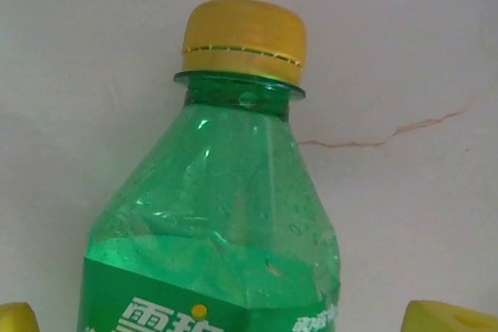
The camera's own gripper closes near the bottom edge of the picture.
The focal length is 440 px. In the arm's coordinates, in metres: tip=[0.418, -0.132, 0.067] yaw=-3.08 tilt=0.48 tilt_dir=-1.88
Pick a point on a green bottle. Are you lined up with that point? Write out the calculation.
Green bottle: pixel (211, 275)
Where the gripper would land: (219, 325)
Offset right in the image ≈ -0.003 m
Offset up in the image ≈ 0.013 m
Image right, in the arm's axes = (cos(yaw), sin(yaw)) = (cos(-3.08), sin(-3.08)) = (-0.998, -0.062)
Image up, in the arm's axes = (-sin(yaw), cos(yaw)) = (0.062, -0.998)
Move = offset right × image right + offset up × image up = -0.003 × (-0.998, -0.062) + 0.013 × (0.062, -0.998) = (0.004, -0.013) m
New position = tip + move = (0.418, -0.132) + (0.004, -0.013) = (0.422, -0.145) m
Distance to move = √(0.004² + (-0.013)²) = 0.014 m
Lined up (within 0.02 m)? 0.014 < 0.02, so yes
